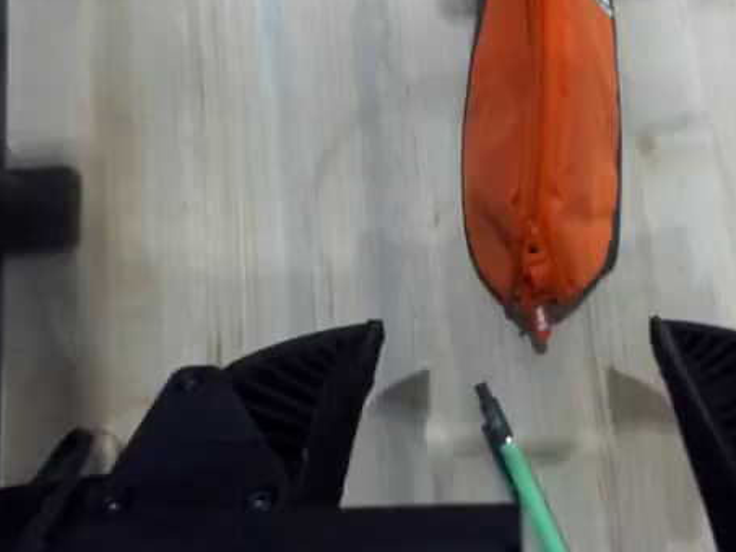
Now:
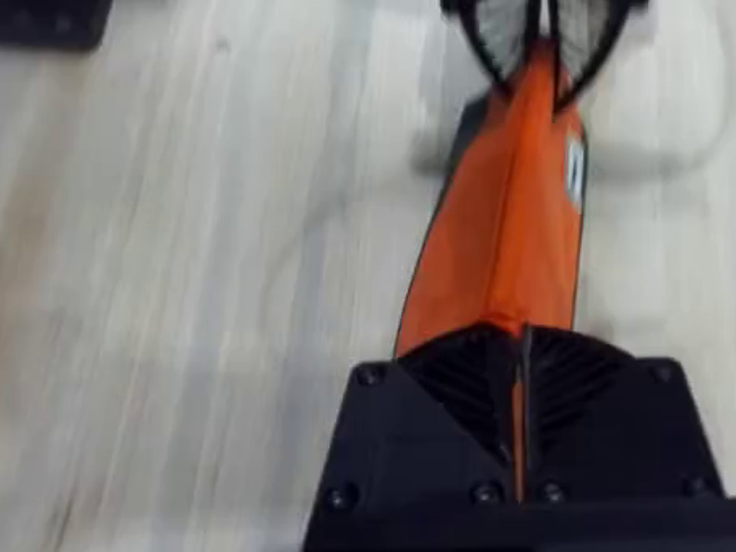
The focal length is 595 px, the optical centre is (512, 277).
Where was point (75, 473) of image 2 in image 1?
[215, 323]
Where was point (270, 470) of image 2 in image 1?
[376, 296]
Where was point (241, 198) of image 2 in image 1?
[293, 68]
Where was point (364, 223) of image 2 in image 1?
[410, 70]
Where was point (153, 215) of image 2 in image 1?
[220, 96]
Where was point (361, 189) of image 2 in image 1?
[400, 39]
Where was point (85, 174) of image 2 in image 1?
[151, 71]
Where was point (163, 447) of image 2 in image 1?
[281, 292]
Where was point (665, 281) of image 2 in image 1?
[702, 75]
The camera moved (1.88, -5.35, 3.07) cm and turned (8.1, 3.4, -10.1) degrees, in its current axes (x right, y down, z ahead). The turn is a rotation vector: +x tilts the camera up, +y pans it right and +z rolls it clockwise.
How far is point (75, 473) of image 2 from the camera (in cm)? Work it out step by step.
Match in image 1: (215, 323)
Lens distortion: small
Without the rotation = (215, 323) rotated by (-8.1, -3.4, 10.1) degrees = (153, 352)
Disparity in y = 352 - 473 = -121 px
Pixels from centre = 352 - 277 = 75 px
Depth = (focal length * move down - pixels from centre * move ahead) / disparity = (595 * (-5.35) - 75 * 3.07) / (-121) = (-3183.25 - 230.25) / (-121) = -3413.5 / (-121) = 28.2 cm
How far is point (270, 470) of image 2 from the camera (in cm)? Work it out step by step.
Match in image 1: (376, 296)
Lens distortion: small
Without the rotation = (376, 296) rotated by (-8.1, -3.4, 10.1) degrees = (328, 354)
Disparity in y = 354 - 470 = -116 px
Pixels from centre = 354 - 277 = 77 px
Depth = (focal length * move down - pixels from centre * move ahead) / disparity = (595 * (-5.35) - 77 * 3.07) / (-116) = (-3183.25 - 236.39) / (-116) = -3419.64 / (-116) = 29.5 cm
